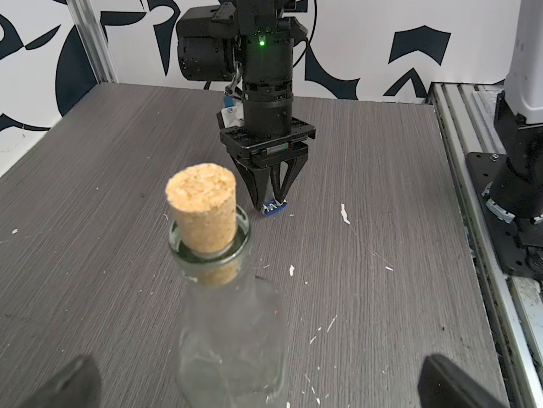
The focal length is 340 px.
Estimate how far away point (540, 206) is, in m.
0.389
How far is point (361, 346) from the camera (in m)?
0.336
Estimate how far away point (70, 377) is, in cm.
8.4
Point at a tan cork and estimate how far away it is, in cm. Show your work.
Location: (203, 209)
Endpoints: (173, 218), (236, 201)
Apparent size = sqrt((236 - 173)^2 + (218 - 201)^2) = 65 px
Real size ≈ 2.0 cm
Depth = focal length * real size / apparent size = 340 * 2.0 / 65 = 10.5 cm
